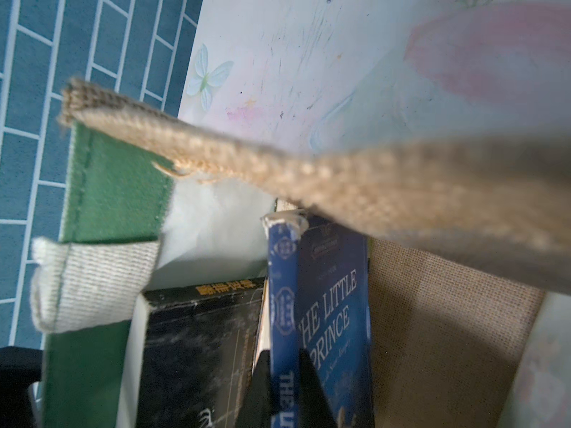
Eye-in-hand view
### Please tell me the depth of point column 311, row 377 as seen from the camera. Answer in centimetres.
7.6 centimetres

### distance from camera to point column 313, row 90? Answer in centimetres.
30.2 centimetres

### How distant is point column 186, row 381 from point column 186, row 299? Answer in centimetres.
5.2 centimetres

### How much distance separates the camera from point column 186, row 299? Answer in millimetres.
134 millimetres

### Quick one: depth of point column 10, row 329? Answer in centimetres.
37.1 centimetres

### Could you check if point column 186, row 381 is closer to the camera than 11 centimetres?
No

